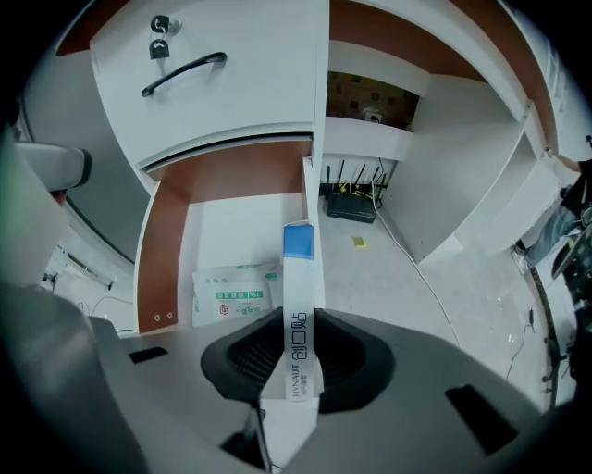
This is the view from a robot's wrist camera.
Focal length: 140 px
[request] I need to know which of the point at 259,132 and the point at 309,310 is farther from the camera.
[reply] Looks like the point at 259,132.
[request] Which object lies further away from the lens, the router near 351,206 or the drawer near 166,250?
[reply] The router is further.
[request] What's the distance to the point at 263,243 from the camera position in m?
[reply] Close to 0.282 metres.
[request] What's the length of the vector from the white packet near 235,291 to the drawer near 166,250 in m?
[reply] It comes to 0.174 metres.
[request] How far away from the viewer does the point at 385,207 sit in m?
[reply] Somewhere near 0.777 metres.
